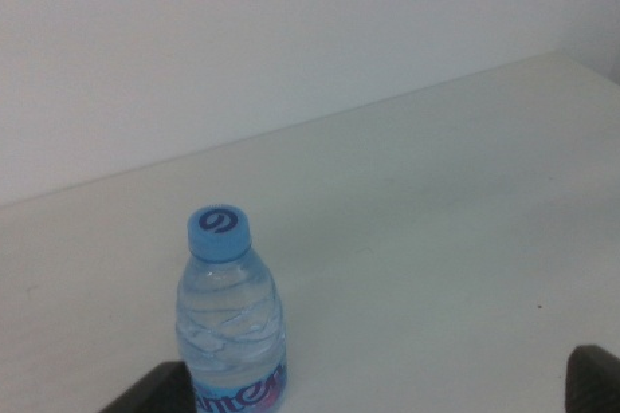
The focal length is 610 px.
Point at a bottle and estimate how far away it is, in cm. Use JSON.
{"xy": [228, 303], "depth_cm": 32.9}
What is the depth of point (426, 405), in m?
0.427
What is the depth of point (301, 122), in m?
0.693
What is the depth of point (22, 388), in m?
0.432
